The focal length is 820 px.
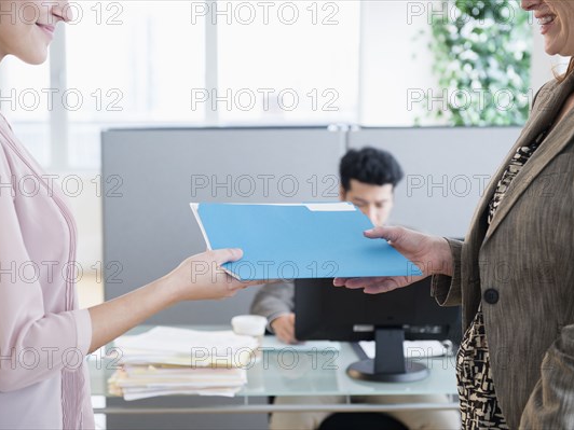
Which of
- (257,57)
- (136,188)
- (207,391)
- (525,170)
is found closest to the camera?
(525,170)

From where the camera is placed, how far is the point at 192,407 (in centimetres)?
229

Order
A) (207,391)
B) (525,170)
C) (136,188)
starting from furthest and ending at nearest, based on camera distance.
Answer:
(136,188) → (207,391) → (525,170)

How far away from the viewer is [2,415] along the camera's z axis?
1.22m

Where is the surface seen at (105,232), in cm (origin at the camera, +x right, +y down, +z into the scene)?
(-64, 6, 287)

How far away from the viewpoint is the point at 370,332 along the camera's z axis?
2.36m

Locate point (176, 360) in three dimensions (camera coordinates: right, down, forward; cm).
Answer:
(-30, 39, 218)

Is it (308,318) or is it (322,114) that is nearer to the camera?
(308,318)

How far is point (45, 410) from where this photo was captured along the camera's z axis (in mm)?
1249

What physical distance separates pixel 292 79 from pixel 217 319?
393cm

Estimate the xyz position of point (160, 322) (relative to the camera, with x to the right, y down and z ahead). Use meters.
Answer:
(-0.45, 0.38, 2.88)

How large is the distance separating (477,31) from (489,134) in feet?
9.77

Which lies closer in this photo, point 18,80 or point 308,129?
point 308,129

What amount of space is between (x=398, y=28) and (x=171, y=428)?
4.29m

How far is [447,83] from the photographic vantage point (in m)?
5.94

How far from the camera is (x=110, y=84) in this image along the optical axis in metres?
6.85

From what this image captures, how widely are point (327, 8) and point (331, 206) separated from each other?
488 cm

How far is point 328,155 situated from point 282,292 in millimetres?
523

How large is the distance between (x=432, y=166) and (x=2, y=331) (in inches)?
79.6

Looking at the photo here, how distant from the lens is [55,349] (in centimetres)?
119

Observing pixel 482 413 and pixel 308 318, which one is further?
pixel 308 318

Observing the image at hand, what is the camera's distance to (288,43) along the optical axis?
650 centimetres

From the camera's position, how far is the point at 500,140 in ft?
9.53
